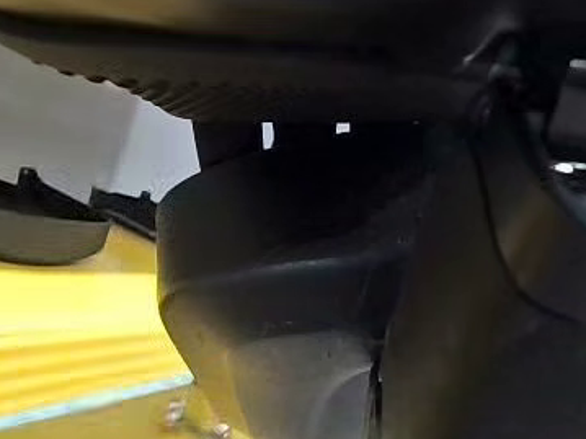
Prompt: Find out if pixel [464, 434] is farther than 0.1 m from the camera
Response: no

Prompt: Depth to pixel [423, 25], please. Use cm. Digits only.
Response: 5.8

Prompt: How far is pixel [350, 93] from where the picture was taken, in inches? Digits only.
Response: 2.8

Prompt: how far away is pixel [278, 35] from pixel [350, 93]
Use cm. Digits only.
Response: 1.4

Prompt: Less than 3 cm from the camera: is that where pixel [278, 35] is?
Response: no

